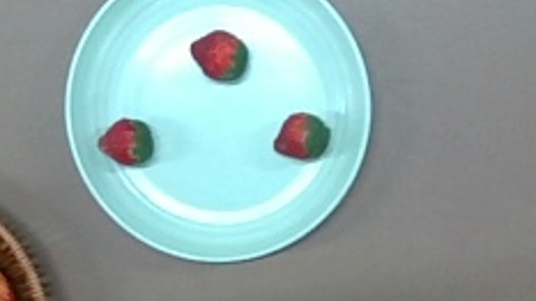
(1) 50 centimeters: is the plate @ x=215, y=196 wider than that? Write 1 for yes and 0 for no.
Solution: 0
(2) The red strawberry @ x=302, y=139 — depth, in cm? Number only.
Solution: 56.8
